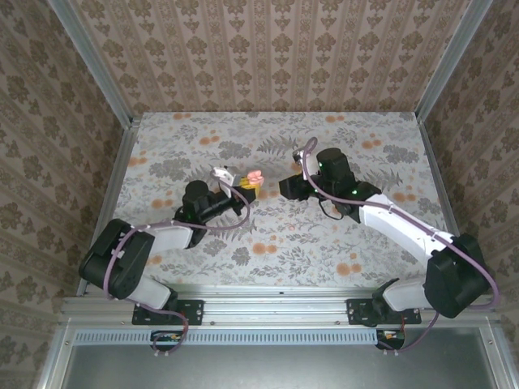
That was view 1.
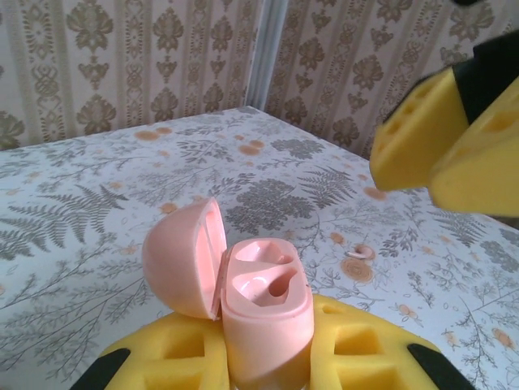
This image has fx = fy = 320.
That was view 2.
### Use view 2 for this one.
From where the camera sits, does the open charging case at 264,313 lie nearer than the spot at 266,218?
yep

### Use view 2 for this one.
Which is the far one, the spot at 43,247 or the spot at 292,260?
The spot at 43,247, by depth.

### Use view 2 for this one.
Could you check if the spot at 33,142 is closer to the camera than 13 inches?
nope

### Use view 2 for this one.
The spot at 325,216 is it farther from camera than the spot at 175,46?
nope

